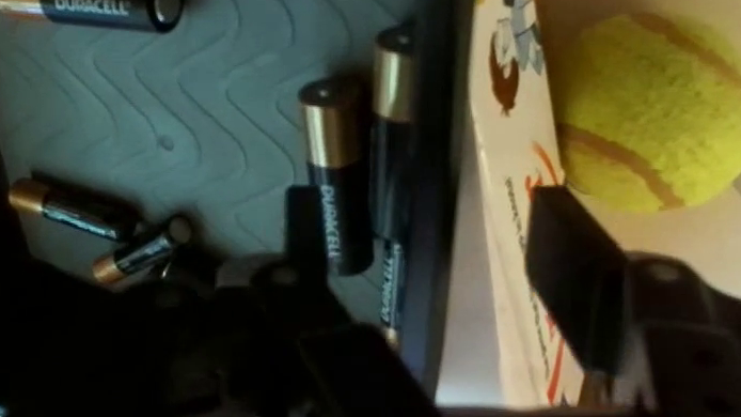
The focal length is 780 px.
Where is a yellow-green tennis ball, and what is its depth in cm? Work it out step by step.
Pixel: (655, 80)
Opposite edges: (645, 14), (672, 206)
Span in pixels = sqrt((672 - 645)^2 + (206 - 14)^2) = 194 px
True span: about 5.7 cm
Distance = focal length * true span / span in pixels = 780 * 5.7 / 194 = 22.9 cm
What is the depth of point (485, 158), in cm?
19.6
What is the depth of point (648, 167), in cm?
22.5
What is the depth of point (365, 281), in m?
0.20
